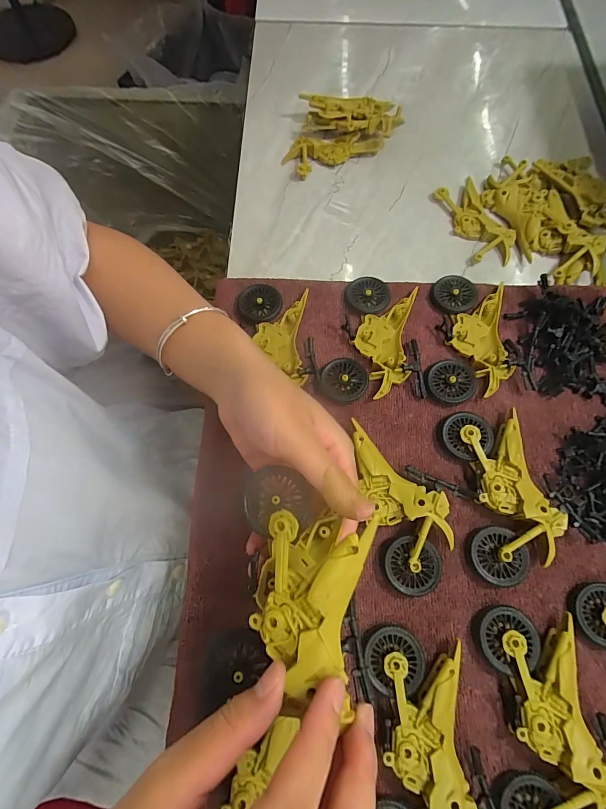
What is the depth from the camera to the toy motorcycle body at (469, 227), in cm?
35.2
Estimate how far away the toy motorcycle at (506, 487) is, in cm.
25.7
